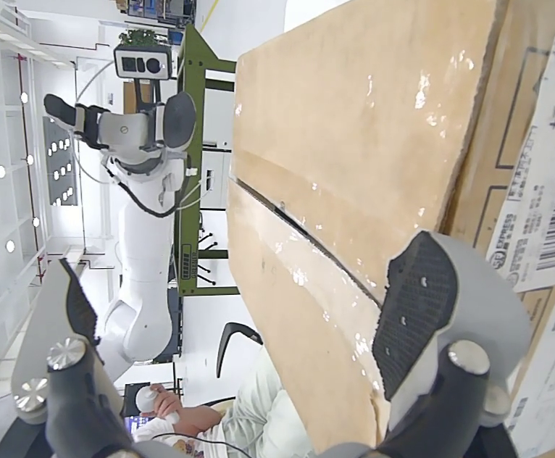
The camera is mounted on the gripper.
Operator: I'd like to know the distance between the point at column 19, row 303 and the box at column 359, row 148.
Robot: Roughly 760 centimetres.
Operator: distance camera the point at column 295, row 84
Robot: Looks like 20 centimetres.
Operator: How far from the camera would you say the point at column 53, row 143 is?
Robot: Around 620 centimetres.
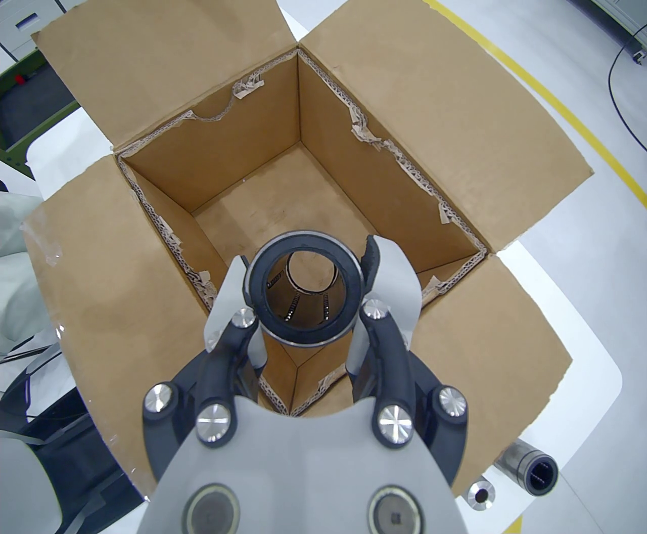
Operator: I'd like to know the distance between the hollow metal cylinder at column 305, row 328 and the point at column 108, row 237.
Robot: Roughly 22 centimetres.
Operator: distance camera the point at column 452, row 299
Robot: Looks like 20 centimetres.
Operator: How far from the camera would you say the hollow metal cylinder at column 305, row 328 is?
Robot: Around 9 centimetres.
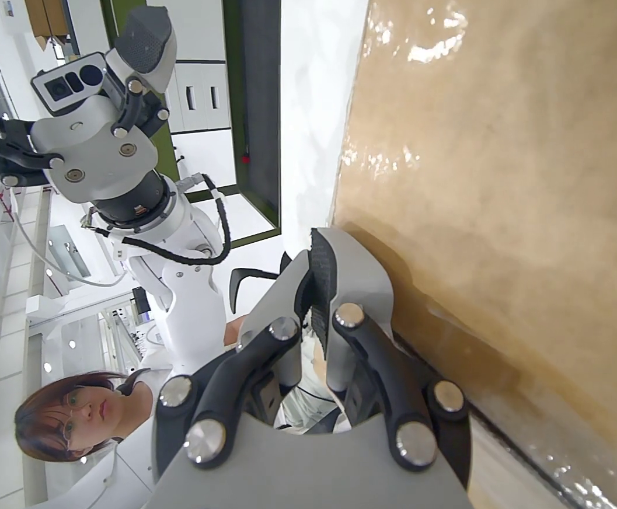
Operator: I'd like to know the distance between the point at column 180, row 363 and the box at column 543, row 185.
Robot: Roughly 42 centimetres.
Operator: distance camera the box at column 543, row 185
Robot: Looks like 5 centimetres.
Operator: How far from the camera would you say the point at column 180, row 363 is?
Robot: Around 37 centimetres.
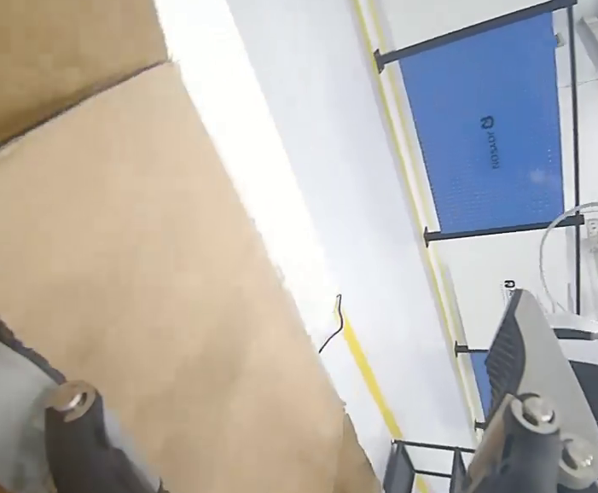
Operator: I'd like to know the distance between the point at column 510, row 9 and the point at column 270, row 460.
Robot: Roughly 269 centimetres.
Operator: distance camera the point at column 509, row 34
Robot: Looks like 227 centimetres.
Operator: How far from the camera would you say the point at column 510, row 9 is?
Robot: Around 220 centimetres.
